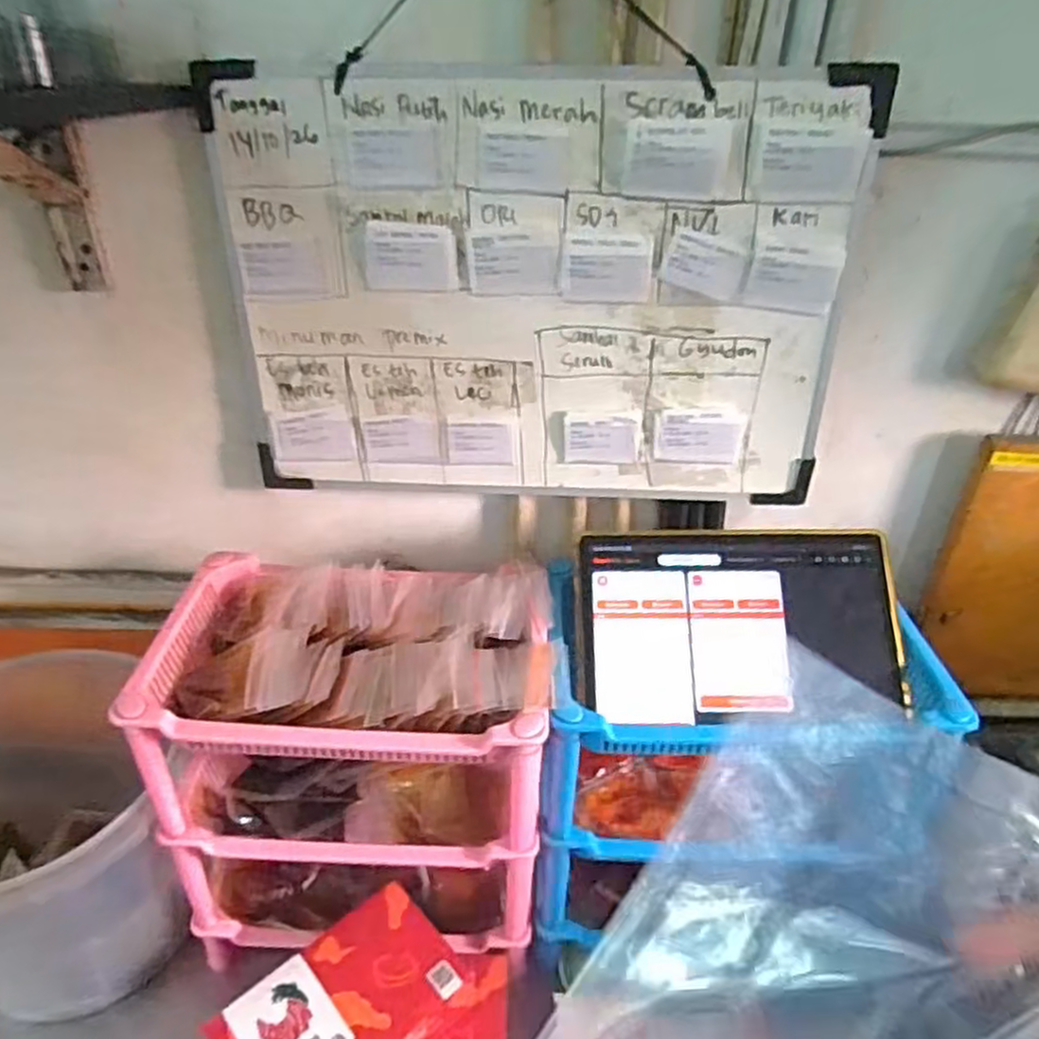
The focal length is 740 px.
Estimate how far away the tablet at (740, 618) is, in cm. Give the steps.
Endpoints: (579, 633), (898, 622)
Actual size ≈ 25.6 cm
Apparent size = √((898 - 579)² + (633 - 622)²) = 319 px
Depth = focal length · actual size / apparent size = 740 · 25.6 / 319 = 59.4 cm
